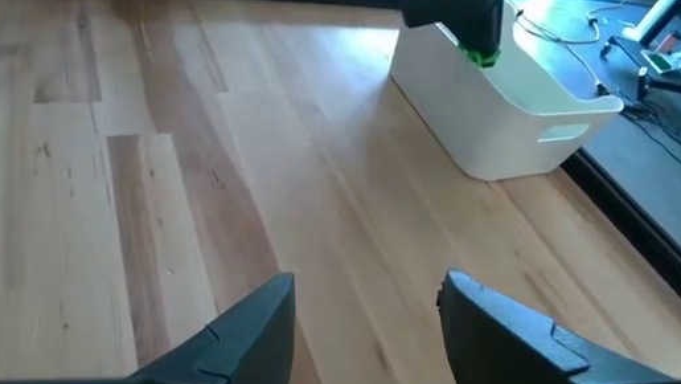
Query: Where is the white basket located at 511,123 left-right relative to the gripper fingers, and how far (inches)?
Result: right: 4.9 in
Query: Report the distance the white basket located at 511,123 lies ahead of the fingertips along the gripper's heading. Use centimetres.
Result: 23.5 cm
